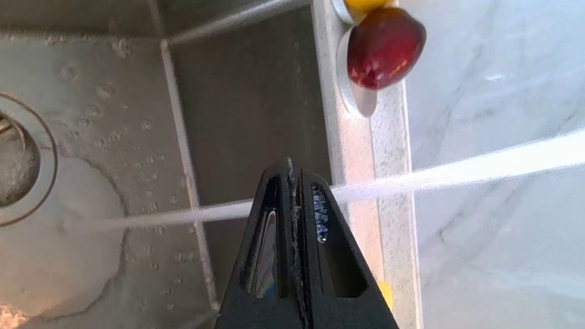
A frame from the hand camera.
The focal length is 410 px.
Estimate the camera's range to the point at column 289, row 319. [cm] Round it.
That's 8 centimetres.
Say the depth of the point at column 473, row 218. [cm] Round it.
Estimated at 53 centimetres.
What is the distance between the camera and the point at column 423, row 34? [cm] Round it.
Maybe 47 centimetres.
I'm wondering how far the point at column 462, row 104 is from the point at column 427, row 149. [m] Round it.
About 0.07 metres.
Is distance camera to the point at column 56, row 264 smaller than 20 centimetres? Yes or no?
No.
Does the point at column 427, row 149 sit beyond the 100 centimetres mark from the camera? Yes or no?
No.
